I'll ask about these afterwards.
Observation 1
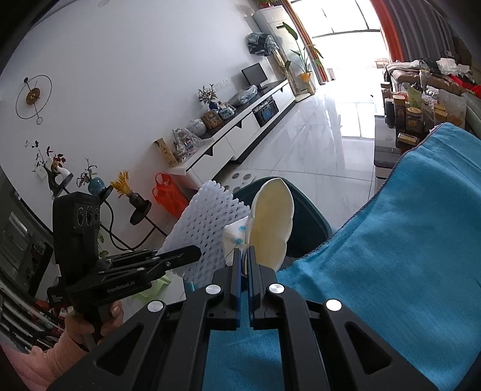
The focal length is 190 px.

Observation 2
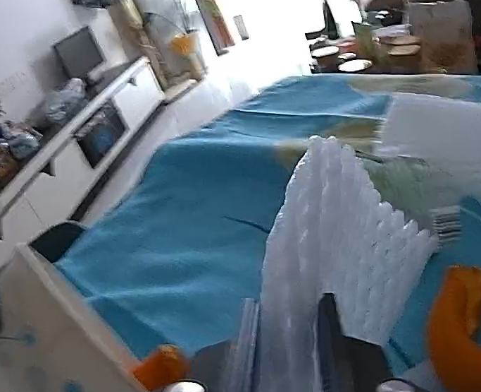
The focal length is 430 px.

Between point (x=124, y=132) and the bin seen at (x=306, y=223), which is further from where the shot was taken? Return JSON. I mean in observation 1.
{"result": "point (x=124, y=132)"}
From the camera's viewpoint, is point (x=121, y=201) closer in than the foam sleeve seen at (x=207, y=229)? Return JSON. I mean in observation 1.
{"result": false}
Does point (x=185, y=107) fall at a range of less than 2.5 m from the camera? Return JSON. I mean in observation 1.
{"result": true}
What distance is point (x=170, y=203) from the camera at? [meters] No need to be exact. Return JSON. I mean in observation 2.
{"result_m": 0.3}
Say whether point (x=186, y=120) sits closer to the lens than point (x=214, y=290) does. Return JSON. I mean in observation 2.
{"result": false}
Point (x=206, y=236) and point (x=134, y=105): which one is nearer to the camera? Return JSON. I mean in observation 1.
{"result": "point (x=206, y=236)"}
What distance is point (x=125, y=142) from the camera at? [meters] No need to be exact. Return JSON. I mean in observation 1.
{"result_m": 1.3}
